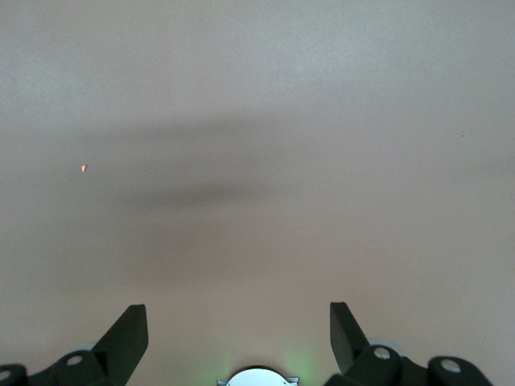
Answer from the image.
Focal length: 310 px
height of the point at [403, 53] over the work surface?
0.0 cm.
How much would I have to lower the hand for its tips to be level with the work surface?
38.9 cm.
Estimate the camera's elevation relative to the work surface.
52.3 cm.
